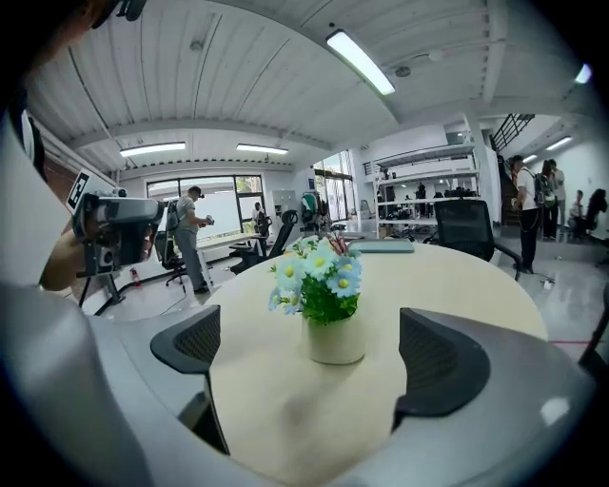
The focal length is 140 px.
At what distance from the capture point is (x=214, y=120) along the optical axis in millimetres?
1797

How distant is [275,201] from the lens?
4.47 m

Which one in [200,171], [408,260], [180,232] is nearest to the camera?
[408,260]

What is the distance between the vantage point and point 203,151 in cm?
274.5

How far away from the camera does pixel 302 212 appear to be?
5513 millimetres

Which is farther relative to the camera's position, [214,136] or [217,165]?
[217,165]

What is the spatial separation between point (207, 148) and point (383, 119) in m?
4.07

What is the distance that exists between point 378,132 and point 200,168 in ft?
15.36

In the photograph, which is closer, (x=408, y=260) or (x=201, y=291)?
(x=408, y=260)

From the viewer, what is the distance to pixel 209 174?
3.62 meters

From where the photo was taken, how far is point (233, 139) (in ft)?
8.66

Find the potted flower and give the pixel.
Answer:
(333, 323)

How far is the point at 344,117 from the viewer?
2.34 metres

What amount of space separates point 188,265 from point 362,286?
236.4 cm

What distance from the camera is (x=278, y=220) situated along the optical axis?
462.6 cm

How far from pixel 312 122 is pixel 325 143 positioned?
1.13 meters

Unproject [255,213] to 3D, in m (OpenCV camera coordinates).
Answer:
(-1.482, -0.844, 4.198)

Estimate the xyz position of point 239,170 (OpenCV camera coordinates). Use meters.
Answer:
(-2.106, -2.294, 4.155)
